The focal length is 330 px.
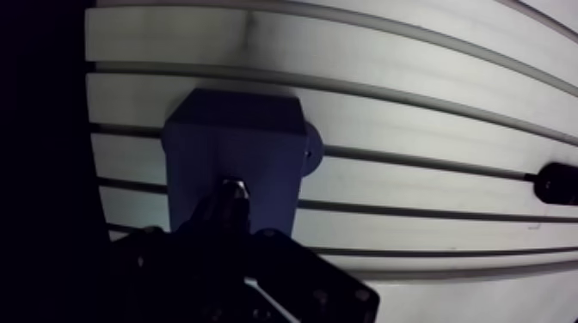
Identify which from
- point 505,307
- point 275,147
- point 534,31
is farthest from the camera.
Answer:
point 505,307

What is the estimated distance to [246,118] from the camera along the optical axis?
0.586ft

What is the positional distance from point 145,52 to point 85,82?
0.193ft

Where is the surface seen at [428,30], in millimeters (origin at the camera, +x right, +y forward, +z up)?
(104, 207, 102)

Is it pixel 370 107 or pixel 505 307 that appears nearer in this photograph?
pixel 370 107

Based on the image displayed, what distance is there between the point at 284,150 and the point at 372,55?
0.103 meters

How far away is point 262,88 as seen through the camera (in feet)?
0.734

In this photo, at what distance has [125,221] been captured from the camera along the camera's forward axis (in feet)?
0.900

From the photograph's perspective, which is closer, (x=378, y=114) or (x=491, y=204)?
(x=378, y=114)

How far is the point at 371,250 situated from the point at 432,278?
3.30 inches

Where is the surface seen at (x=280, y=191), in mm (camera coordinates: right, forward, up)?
(-3, 182, -12)

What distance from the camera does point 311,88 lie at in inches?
8.93

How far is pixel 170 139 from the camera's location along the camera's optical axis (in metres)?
0.163

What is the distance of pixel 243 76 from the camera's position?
22.4cm

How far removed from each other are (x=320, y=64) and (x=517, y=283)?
36.8 cm

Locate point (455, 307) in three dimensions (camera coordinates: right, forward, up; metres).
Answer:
(0.207, 0.338, -0.167)

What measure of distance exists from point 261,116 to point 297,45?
6.3cm

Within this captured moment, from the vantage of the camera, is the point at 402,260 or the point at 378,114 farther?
the point at 402,260

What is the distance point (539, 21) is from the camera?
0.196m

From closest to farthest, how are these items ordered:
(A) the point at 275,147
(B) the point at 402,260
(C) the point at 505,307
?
(A) the point at 275,147
(B) the point at 402,260
(C) the point at 505,307

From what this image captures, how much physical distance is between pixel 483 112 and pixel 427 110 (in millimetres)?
61

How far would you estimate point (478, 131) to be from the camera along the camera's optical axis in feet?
0.798

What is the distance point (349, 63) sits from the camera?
217mm
